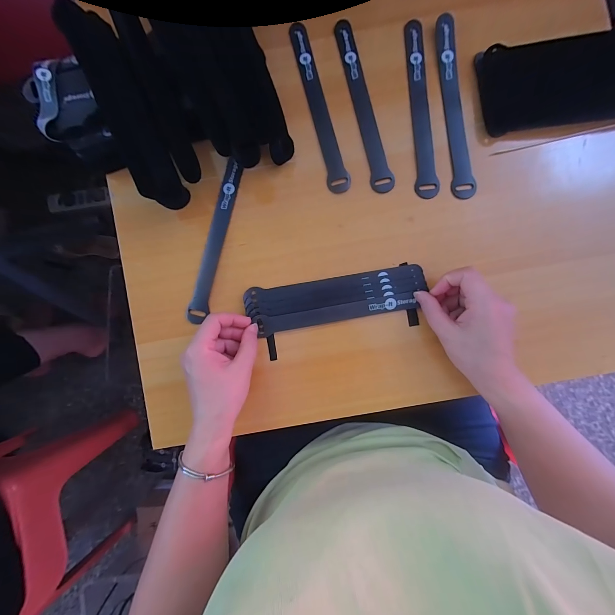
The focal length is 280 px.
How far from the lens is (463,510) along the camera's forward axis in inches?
6.82

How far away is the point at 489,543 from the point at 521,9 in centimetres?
53.8

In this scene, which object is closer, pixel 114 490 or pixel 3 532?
pixel 3 532

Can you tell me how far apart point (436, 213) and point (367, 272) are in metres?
0.105

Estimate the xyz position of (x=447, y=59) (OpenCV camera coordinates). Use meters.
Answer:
(0.168, -0.296, 0.338)

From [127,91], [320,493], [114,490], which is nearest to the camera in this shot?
[320,493]

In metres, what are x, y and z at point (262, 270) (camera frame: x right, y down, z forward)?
(-0.052, -0.043, 0.328)

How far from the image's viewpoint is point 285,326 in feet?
1.060

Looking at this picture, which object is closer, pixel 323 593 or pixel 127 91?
pixel 323 593

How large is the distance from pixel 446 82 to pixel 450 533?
44.3 cm

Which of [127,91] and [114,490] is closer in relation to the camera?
[127,91]

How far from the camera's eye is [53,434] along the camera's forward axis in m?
0.811

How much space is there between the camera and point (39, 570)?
54.5 centimetres

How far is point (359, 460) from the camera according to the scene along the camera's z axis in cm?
27.3

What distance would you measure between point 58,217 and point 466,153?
1.130m

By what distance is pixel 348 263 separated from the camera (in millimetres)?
324

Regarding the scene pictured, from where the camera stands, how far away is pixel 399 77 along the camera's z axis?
13.47 inches

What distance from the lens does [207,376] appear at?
263 mm

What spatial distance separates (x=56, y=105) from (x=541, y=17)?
565 millimetres

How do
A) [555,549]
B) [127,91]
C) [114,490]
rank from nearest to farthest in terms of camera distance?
[555,549] < [127,91] < [114,490]

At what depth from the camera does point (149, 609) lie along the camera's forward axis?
241 millimetres

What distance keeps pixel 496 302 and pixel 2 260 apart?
2.816 ft

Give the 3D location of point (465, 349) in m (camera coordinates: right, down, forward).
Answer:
(0.153, 0.041, 0.275)
